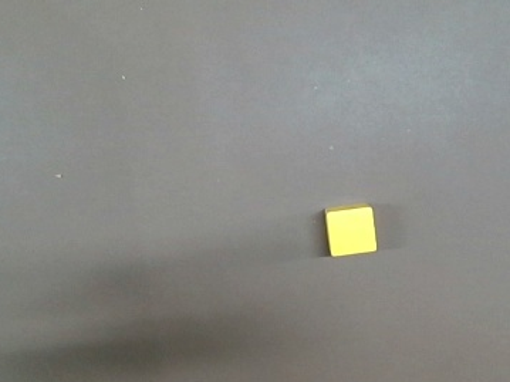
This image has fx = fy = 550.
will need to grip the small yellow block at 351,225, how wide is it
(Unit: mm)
Approx. 50 mm.
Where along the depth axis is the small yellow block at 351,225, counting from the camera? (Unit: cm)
Approx. 61.2 cm.
